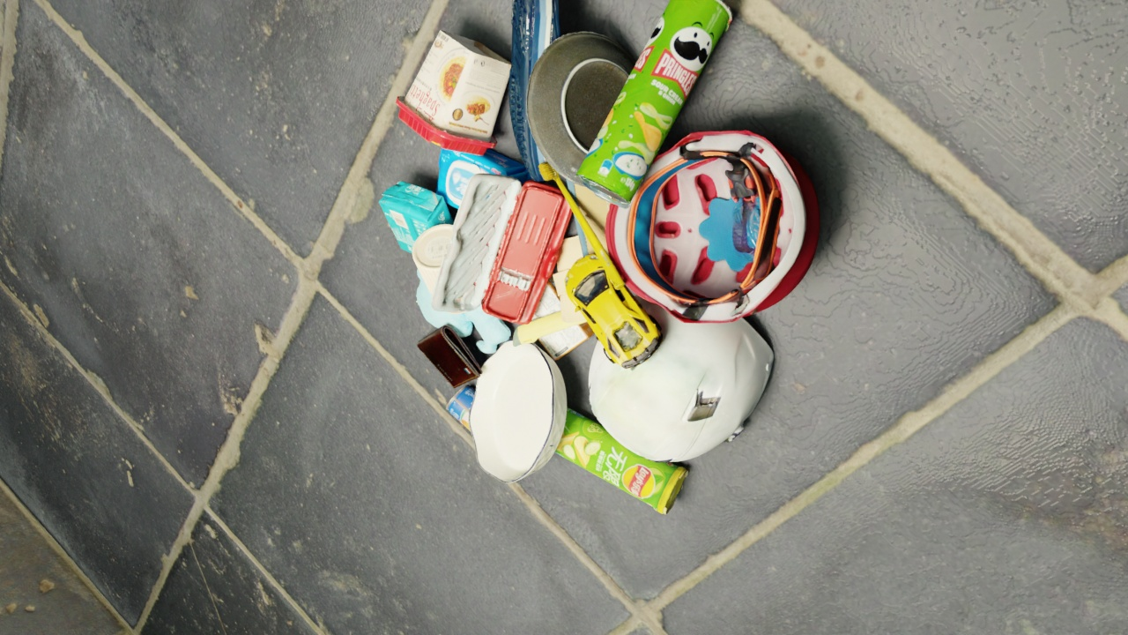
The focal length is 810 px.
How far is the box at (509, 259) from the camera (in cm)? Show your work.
Opposite edges: (535, 182), (495, 317)
Real size parallel to the image plane ≈ 18.7 cm
Apparent size = √((535 − 495)² + (317 − 182)²) = 141 px
Depth = focal length × real size ÷ apparent size = 810 × 18.7 ÷ 141 = 107.4 cm
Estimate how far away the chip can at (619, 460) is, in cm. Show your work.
Opposite edges: (563, 434), (678, 493)
Real size parallel to the image plane ≈ 18.7 cm
Apparent size = √((678 − 563)² + (493 − 434)²) = 129 px
Depth = focal length × real size ÷ apparent size = 810 × 18.7 ÷ 129 = 117.4 cm
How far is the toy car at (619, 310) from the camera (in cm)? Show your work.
Opposite edges: (575, 262), (646, 359)
Real size parallel to the image plane ≈ 14.3 cm
Apparent size = √((646 − 575)² + (359 − 262)²) = 120 px
Depth = focal length × real size ÷ apparent size = 810 × 14.3 ÷ 120 = 96.5 cm
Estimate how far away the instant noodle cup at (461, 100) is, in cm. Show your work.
Opposite edges: (488, 47), (430, 142)
Real size parallel to the image plane ≈ 14.3 cm
Apparent size = √((488 − 430)² + (142 − 47)²) = 111 px
Depth = focal length × real size ÷ apparent size = 810 × 14.3 ÷ 111 = 104.4 cm
